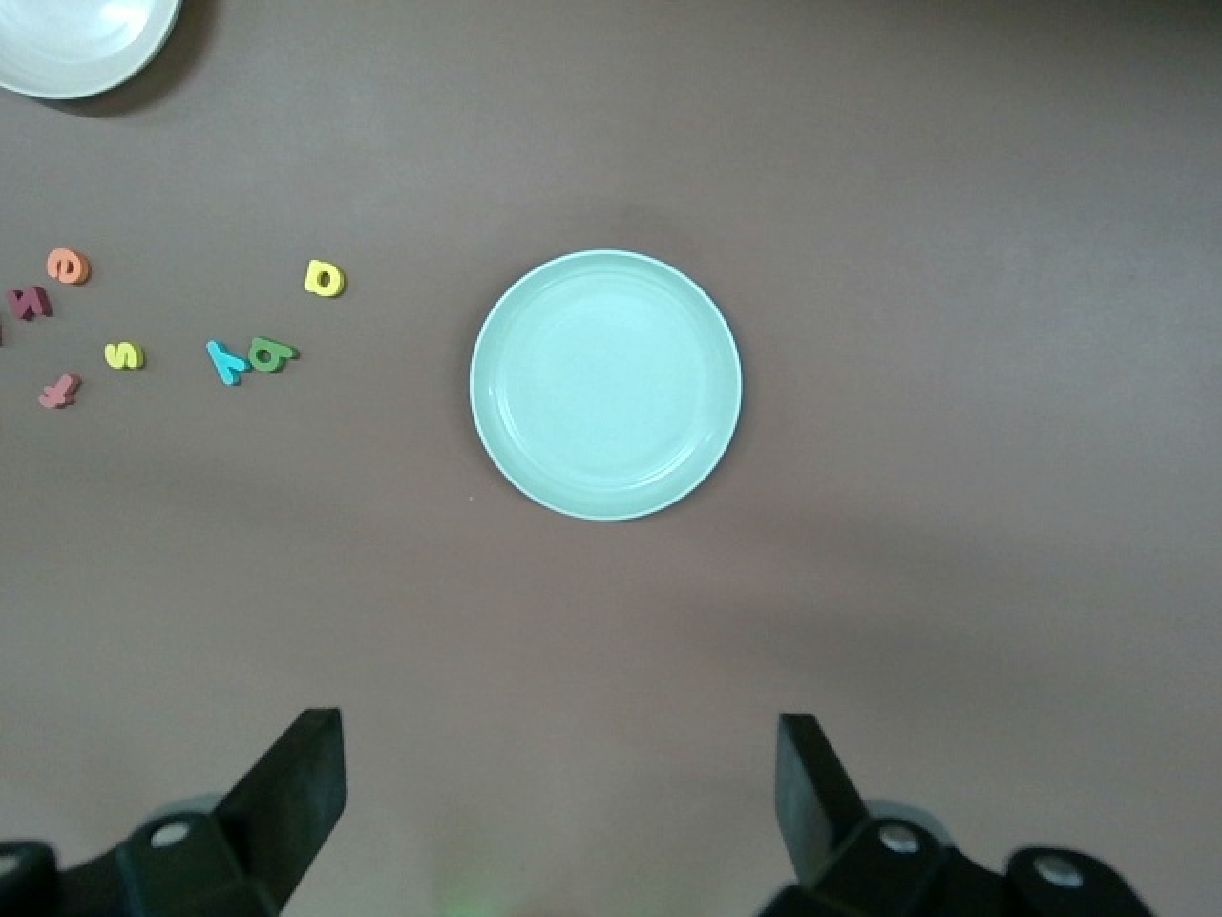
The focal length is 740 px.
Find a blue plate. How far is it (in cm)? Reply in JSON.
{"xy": [604, 363], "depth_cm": 55.7}
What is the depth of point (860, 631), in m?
0.602
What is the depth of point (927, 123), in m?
0.521
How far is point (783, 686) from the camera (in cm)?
61.4
